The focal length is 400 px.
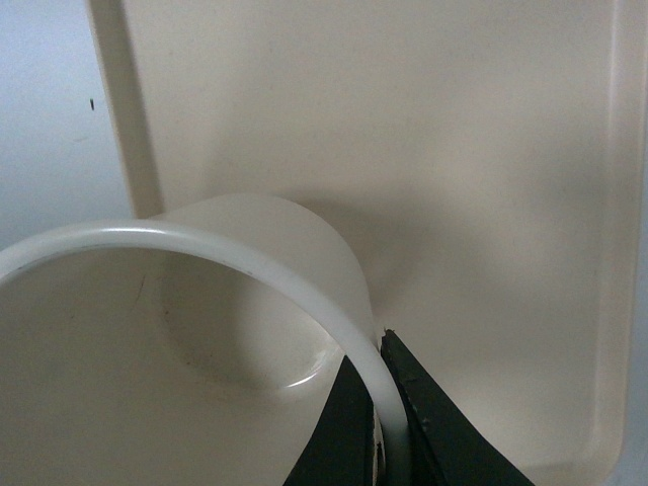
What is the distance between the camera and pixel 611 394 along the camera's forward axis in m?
0.20

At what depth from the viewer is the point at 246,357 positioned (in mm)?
164

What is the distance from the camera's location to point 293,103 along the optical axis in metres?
0.17

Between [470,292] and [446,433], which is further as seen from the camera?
[470,292]

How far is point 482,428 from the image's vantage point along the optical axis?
0.682ft

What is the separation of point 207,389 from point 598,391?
0.19m

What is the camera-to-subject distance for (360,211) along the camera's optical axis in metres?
0.18

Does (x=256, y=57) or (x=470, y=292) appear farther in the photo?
(x=470, y=292)

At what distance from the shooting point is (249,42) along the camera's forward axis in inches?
6.49

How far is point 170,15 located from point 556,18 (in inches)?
6.37

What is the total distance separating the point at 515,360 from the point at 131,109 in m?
0.21

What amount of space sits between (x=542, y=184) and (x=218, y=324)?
0.16 meters

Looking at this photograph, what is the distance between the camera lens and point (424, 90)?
0.17 meters

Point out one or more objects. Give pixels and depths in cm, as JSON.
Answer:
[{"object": "plate", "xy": [456, 152], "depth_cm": 18.0}]

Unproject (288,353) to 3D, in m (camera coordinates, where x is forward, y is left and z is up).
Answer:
(0.166, 0.015, -0.044)

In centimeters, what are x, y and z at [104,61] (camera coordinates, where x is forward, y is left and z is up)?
(16.0, 8.8, 7.5)

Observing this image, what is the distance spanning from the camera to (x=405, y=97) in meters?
0.17

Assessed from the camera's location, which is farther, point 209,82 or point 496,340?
point 496,340
